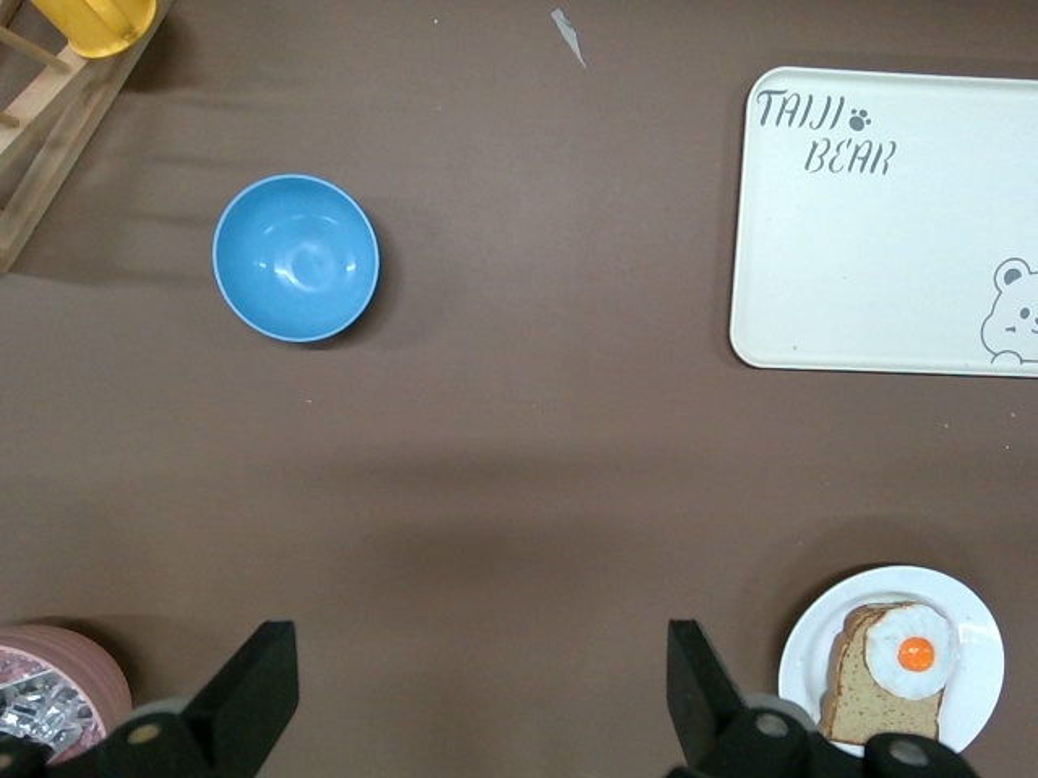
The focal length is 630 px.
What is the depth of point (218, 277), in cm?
51.0
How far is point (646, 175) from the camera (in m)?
0.56
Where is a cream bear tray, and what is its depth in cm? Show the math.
Location: (887, 242)
Opposite edges: (883, 369), (893, 74)
Size in pixels = √((893 - 883)² + (369 - 74)²) = 295 px
Real size ≈ 26.5 cm
Distance from the camera = focal length × real size / size in pixels = 630 × 26.5 / 295 = 56.6 cm
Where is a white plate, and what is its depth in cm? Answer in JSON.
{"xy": [970, 692], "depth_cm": 61.6}
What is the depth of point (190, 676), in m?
0.61
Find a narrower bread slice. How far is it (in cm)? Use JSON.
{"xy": [860, 709], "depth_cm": 60.4}
